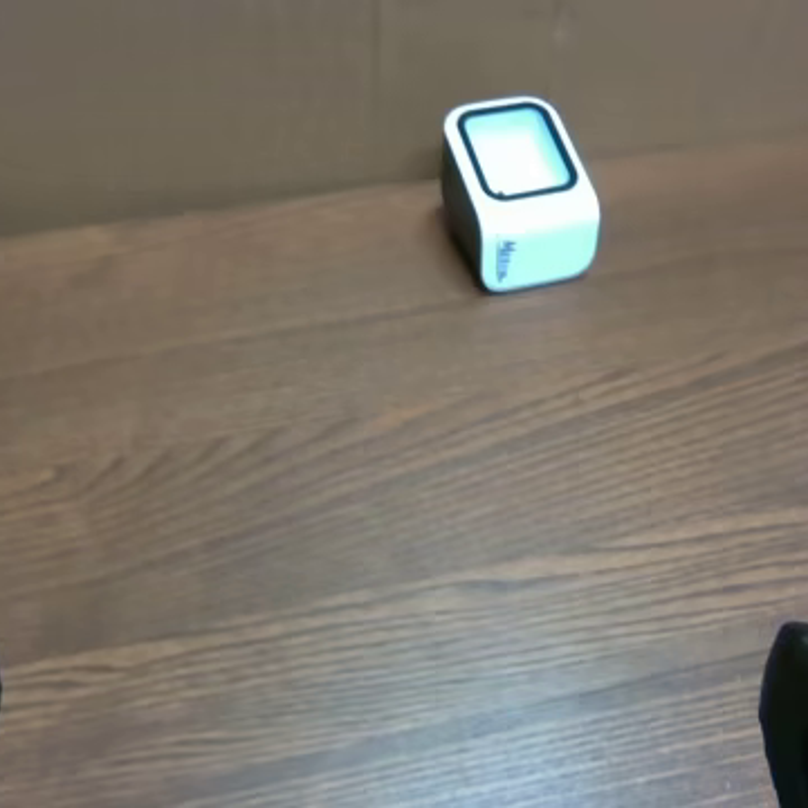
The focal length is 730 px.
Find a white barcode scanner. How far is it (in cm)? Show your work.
Location: (521, 200)
Opposite edges: (499, 100), (538, 284)
Apparent size = sqrt((538 - 499)^2 + (284 - 100)^2) = 188 px
Real size: about 13.8 cm
Depth = focal length * real size / apparent size = 730 * 13.8 / 188 = 53.6 cm
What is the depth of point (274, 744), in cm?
33.0
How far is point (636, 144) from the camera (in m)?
0.657
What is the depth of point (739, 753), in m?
0.324
